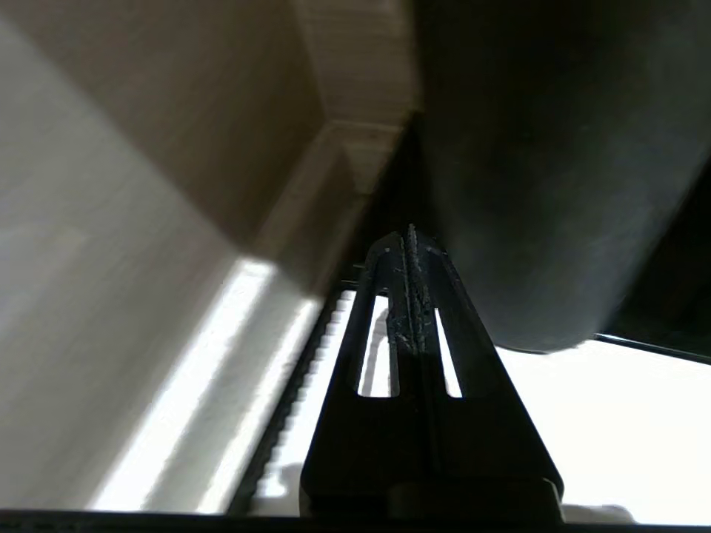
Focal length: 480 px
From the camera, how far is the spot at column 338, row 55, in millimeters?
about 251 millimeters

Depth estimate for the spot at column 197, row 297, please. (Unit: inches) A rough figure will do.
about 8 inches

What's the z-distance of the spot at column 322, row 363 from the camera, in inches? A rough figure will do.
about 6 inches

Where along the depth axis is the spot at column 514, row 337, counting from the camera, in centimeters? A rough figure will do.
about 14 centimeters

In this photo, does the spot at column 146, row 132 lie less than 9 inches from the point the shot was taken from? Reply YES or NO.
YES

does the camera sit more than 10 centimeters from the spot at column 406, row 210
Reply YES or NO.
YES

